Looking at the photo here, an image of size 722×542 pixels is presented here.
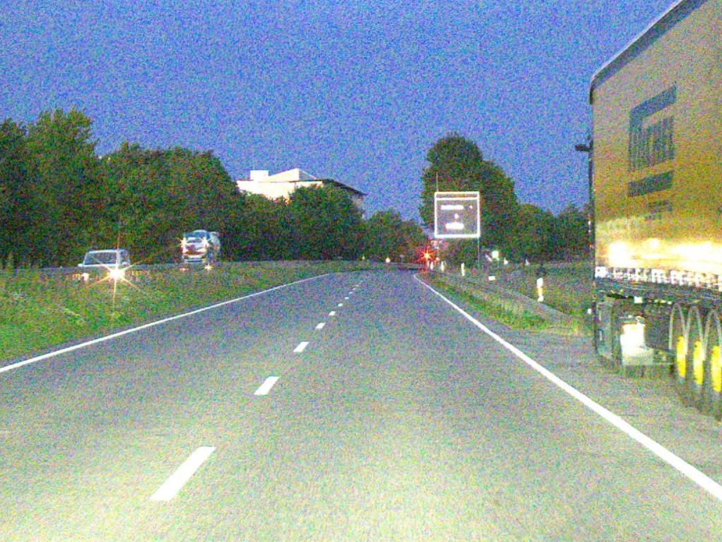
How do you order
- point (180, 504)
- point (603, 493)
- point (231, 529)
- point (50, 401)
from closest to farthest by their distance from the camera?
1. point (231, 529)
2. point (180, 504)
3. point (603, 493)
4. point (50, 401)

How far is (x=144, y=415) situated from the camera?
73.4 ft

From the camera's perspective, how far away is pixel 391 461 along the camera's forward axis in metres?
17.5

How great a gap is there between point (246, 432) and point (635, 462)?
3876 mm

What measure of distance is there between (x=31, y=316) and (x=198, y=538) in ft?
88.8

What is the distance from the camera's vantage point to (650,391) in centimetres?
2709

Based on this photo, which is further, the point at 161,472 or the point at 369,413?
the point at 369,413

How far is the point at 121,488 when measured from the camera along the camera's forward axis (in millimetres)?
15306

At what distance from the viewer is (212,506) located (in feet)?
47.2

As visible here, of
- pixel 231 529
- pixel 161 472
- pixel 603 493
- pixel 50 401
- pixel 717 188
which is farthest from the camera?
pixel 50 401

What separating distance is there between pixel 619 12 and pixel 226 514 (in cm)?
695

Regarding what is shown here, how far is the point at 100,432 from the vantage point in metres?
20.2

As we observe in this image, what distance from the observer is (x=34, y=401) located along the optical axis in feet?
80.7

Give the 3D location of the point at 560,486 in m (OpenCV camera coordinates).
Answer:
(1.32, 1.41, 15.80)

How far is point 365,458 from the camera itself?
17969 millimetres

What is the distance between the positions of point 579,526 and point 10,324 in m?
23.5

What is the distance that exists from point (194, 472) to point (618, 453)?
145 inches

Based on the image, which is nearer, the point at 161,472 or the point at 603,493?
the point at 603,493

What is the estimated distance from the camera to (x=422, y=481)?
52.4 feet

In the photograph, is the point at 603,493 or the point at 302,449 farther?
the point at 302,449

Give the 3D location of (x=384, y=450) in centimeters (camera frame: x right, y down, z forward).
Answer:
(18, 138, 1865)

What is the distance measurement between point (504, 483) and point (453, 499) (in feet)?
3.53

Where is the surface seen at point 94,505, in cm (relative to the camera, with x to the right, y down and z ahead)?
(-159, 139, 1433)
